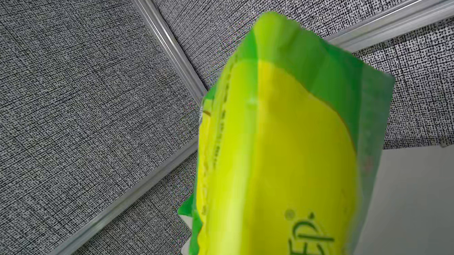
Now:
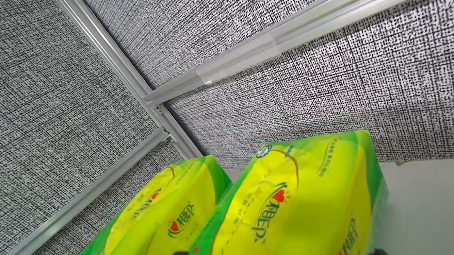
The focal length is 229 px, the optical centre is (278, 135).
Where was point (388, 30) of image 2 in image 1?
[433, 40]
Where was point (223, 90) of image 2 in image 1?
hidden
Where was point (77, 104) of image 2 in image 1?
[150, 101]
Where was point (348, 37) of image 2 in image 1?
[396, 46]
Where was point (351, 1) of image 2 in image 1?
[402, 17]
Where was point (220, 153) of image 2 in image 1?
hidden
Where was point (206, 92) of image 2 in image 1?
hidden
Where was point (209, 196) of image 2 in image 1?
hidden
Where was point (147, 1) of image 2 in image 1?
[217, 17]
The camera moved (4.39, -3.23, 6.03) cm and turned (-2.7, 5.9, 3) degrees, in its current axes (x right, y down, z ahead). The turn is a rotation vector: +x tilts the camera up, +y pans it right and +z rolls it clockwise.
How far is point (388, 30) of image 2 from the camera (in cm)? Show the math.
Match in image 1: (433, 40)
Lens distortion: small, but non-square pixels can throw off triangulation
Depth by eye ≈ 26.1 cm
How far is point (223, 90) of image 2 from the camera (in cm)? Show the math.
Match in image 1: hidden, so can't triangulate
Depth by eye ≈ 49.1 cm
